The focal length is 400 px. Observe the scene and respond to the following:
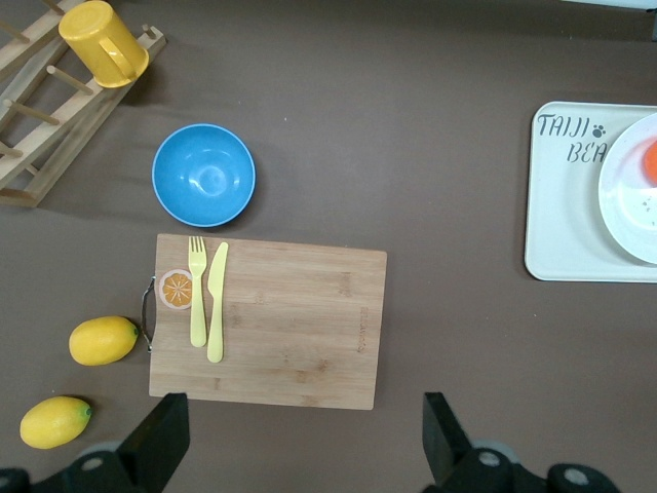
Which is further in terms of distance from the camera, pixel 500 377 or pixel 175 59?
pixel 500 377

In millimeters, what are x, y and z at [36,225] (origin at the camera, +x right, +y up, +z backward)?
(-424, 37, -566)

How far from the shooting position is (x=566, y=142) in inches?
23.25

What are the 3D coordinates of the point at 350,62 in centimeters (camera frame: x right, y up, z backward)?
(2.7, 27.3, -57.4)

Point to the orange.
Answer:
[650, 162]

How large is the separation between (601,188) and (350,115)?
0.392m

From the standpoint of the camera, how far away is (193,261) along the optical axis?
56.3 cm

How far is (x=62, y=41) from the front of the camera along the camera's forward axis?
53.2cm

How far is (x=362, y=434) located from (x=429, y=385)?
0.416 feet

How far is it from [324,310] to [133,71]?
396 millimetres

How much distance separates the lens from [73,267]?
57.2 cm

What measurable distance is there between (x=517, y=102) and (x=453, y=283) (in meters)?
0.287

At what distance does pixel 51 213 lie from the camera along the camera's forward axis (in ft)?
1.857

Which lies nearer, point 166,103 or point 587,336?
point 166,103

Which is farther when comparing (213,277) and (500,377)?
(500,377)

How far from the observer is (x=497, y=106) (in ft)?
1.924

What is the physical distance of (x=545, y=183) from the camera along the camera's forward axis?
0.593 m

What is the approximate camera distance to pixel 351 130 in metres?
0.579
